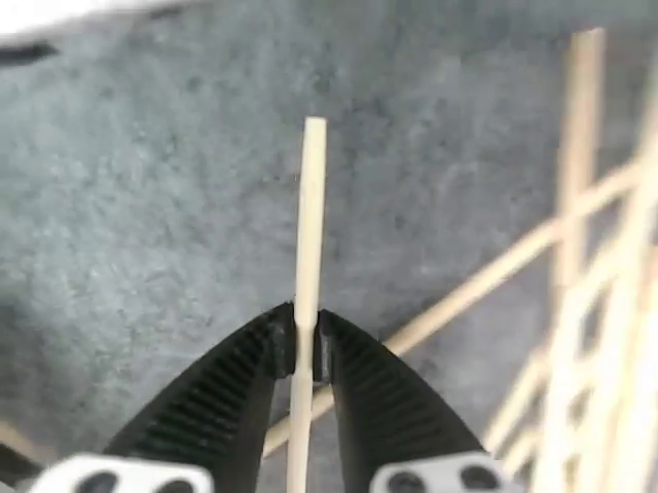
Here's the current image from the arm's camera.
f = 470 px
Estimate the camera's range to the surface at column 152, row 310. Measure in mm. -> 138
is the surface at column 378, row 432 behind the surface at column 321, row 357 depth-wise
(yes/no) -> no
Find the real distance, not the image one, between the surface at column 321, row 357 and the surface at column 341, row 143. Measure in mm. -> 59
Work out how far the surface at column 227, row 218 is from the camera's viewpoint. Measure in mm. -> 133
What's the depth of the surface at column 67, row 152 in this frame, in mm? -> 122
